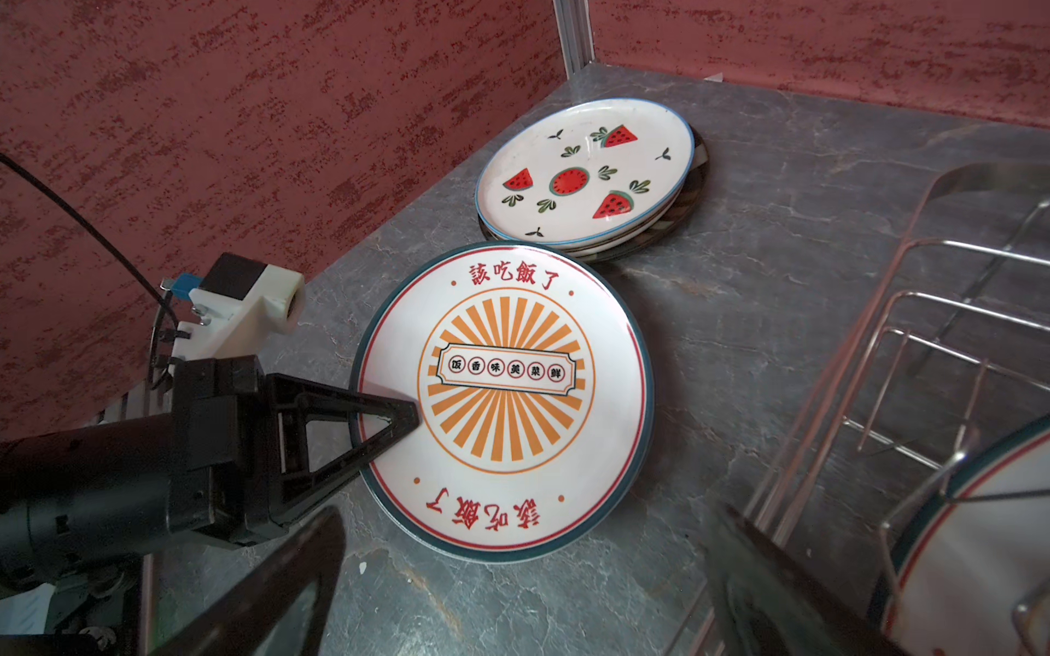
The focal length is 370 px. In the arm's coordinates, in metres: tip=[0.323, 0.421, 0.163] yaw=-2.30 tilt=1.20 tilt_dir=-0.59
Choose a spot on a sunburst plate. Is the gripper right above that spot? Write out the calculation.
Sunburst plate: pixel (506, 398)
Where the gripper would land: (601, 595)
Error right in the image ~ -0.042 m
Error up in the image ~ 0.098 m
Image right, in the arm's axes = (cos(yaw), sin(yaw)) = (cos(-2.30), sin(-2.30)) = (-0.666, -0.746)
Image up, in the arm's axes = (-sin(yaw), cos(yaw)) = (0.746, -0.666)
Move = error right * image right + error up * image up = -0.042 * (-0.666, -0.746) + 0.098 * (0.746, -0.666) = (0.101, -0.034) m
Goal = tip + move = (0.323, 0.421) + (0.101, -0.034) = (0.424, 0.387) m
Distance to move = sqrt(0.101**2 + (-0.034)**2) = 0.107 m
Lined up (within 0.02 m)? 0.107 >= 0.02, so no
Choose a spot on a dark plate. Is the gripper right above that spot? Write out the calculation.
Dark plate: pixel (700, 170)
Where the gripper would land: (601, 595)
Error right in the image ~ 0.134 m
Error up in the image ~ 0.279 m
Image right, in the arm's axes = (cos(yaw), sin(yaw)) = (cos(-2.30), sin(-2.30)) = (-0.666, -0.746)
Image up, in the arm's axes = (-sin(yaw), cos(yaw)) = (0.746, -0.666)
Move = error right * image right + error up * image up = 0.134 * (-0.666, -0.746) + 0.279 * (0.746, -0.666) = (0.119, -0.286) m
Goal = tip + move = (0.323, 0.421) + (0.119, -0.286) = (0.442, 0.135) m
Distance to move = sqrt(0.119**2 + (-0.286)**2) = 0.310 m
Lined up (within 0.02 m)? 0.310 >= 0.02, so no
